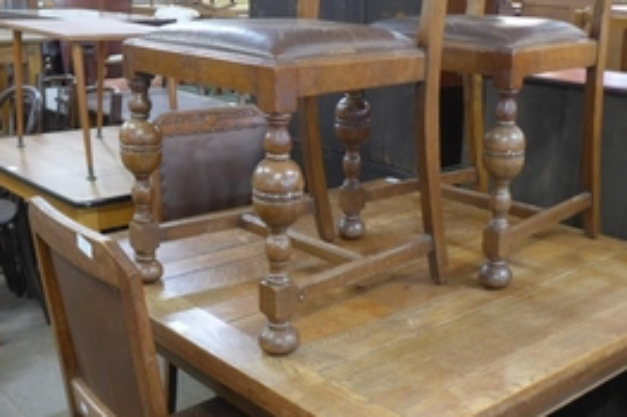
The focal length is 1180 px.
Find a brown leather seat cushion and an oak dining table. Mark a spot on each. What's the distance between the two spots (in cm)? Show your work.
Brown leather seat cushion: at (284, 39), depth ≈ 201.1 cm
Oak dining table: at (418, 394), depth ≈ 200.6 cm
Difference across the image ≈ 64.5 cm
Depth difference = 201.1 − 200.6 = 0.5 cm
Total distance = √(difference across the image² + depth difference²) = √(64.5² + 0.5²) = 64.5 cm
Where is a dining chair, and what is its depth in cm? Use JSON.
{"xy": [330, 55], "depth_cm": 204.8}
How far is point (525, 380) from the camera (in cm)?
205.4
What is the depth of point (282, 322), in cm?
211.5
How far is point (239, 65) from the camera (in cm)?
201.8
